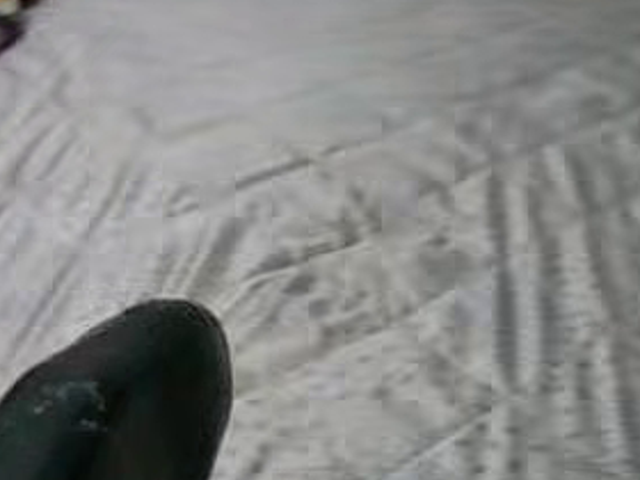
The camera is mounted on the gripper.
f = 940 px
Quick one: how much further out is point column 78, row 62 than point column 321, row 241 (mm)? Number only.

246

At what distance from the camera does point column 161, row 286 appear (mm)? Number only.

608

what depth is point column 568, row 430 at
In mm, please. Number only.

484

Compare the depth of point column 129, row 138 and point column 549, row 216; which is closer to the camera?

point column 549, row 216

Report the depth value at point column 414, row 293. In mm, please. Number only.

591

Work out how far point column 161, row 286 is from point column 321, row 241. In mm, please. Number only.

111

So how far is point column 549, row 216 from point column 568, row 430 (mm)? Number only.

216

